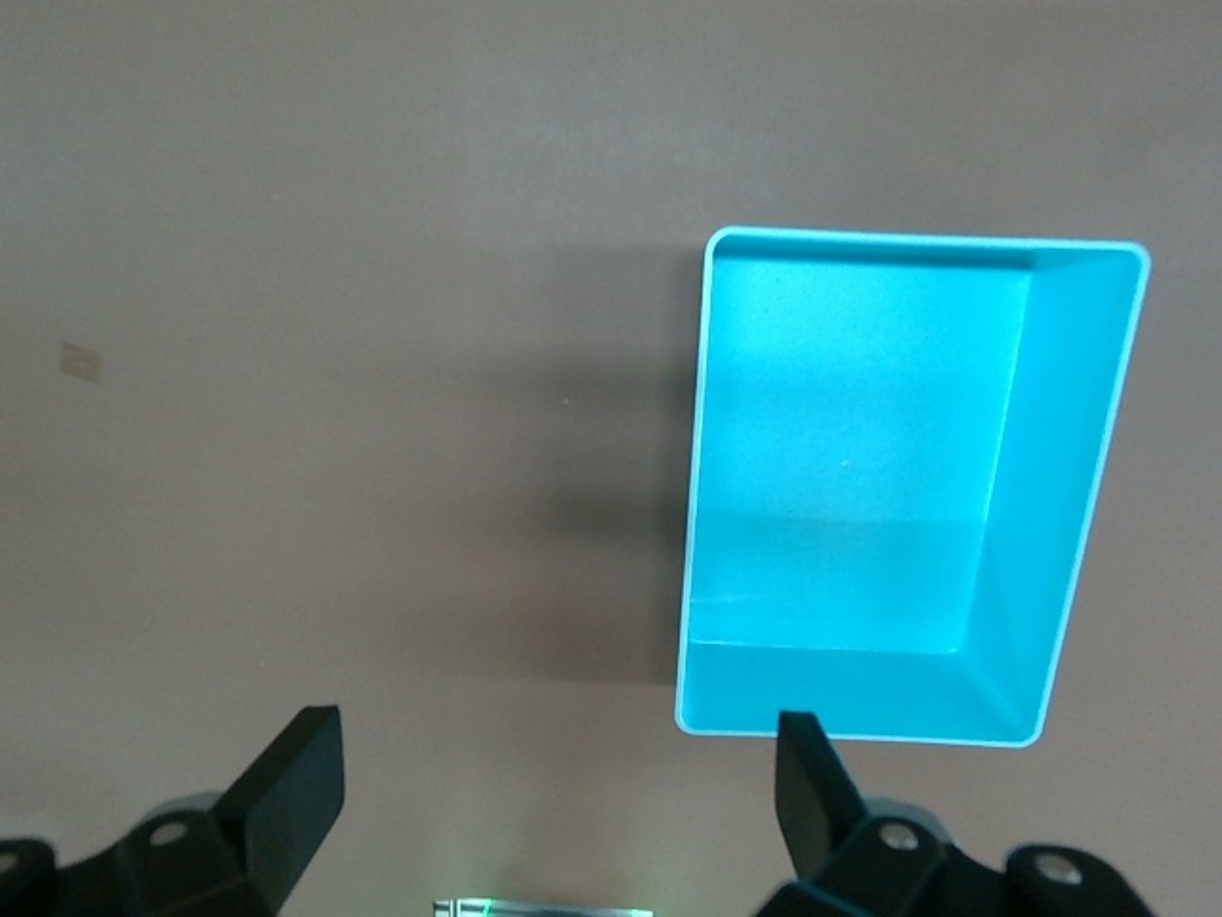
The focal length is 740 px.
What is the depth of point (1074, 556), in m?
0.446
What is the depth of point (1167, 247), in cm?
49.1
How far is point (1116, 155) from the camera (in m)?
0.476
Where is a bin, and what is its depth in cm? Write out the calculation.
Position in the image: (1070, 480)
Edge pixels: (895, 739), (928, 238)
Size in pixels = √((928 − 895)² + (739 − 238)²) = 502 px
Real size ≈ 32.9 cm
Depth = focal length × real size ÷ size in pixels = 740 × 32.9 ÷ 502 = 48.5 cm
